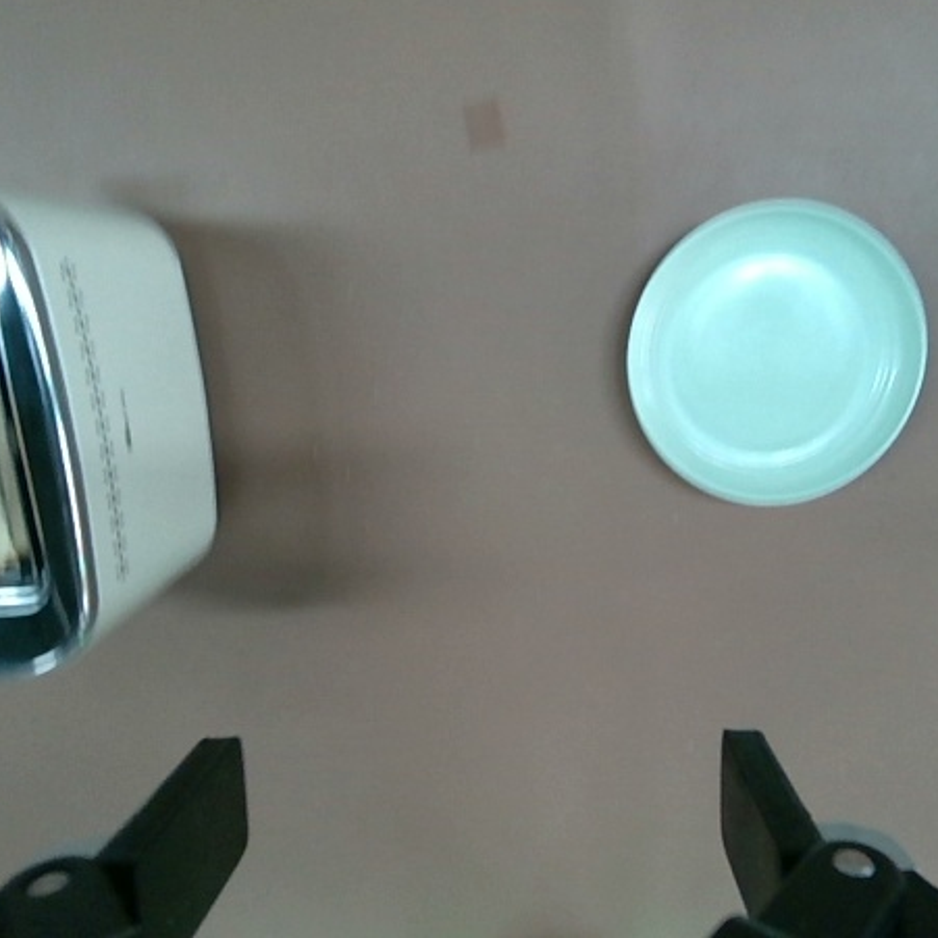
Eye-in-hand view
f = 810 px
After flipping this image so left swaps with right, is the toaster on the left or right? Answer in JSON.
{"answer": "right"}
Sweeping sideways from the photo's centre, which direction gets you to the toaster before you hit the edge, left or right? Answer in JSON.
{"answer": "left"}
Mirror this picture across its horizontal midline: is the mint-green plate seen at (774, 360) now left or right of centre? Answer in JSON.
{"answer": "right"}
